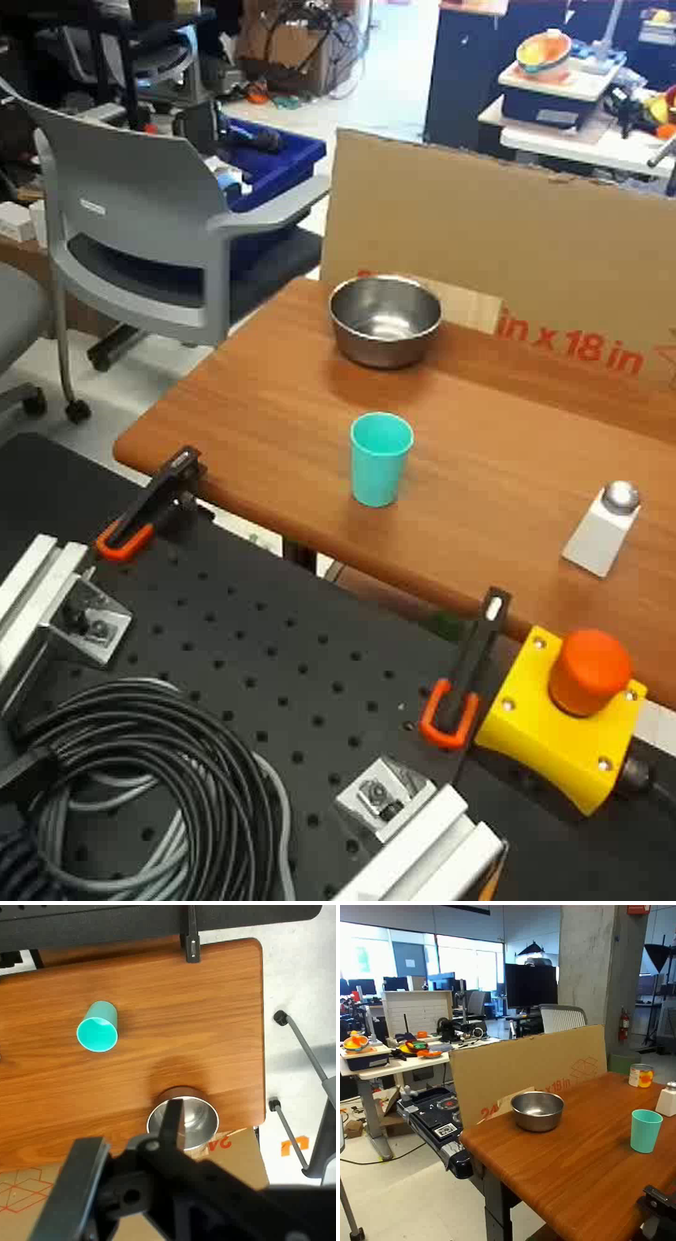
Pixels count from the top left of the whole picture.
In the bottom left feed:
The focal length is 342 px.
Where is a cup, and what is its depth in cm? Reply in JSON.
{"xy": [99, 1027], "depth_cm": 42.1}
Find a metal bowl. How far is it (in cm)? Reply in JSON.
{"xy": [201, 1121], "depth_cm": 60.6}
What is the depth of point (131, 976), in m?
0.46
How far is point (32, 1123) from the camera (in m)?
0.57
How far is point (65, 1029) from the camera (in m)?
0.49
